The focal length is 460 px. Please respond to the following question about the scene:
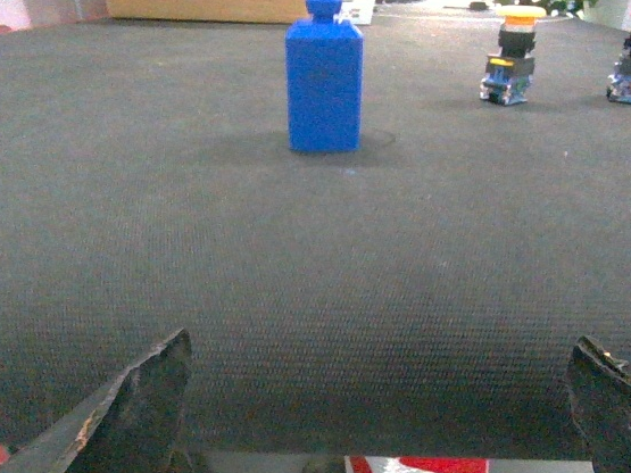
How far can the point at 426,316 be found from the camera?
17.1 cm

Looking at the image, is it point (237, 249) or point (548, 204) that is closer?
point (237, 249)

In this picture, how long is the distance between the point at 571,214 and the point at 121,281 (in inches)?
8.54

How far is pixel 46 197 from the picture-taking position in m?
0.254

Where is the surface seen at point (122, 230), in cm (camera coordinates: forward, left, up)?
(22.3, 9.1, 0.3)

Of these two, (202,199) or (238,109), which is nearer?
(202,199)

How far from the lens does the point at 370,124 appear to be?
36.0 cm

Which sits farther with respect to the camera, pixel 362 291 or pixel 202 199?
pixel 202 199

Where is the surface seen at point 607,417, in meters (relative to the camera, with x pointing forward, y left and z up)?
(0.083, -0.055, -0.034)

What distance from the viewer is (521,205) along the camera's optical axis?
23.9 centimetres

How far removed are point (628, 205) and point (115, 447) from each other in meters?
0.265

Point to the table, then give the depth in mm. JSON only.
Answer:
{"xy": [308, 265], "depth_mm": 197}

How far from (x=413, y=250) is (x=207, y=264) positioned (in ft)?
0.295

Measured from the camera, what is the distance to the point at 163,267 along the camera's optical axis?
0.199 meters

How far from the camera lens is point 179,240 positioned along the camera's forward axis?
214mm

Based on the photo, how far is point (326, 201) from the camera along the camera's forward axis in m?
0.244

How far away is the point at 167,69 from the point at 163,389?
1.768 feet

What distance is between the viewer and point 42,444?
68 millimetres
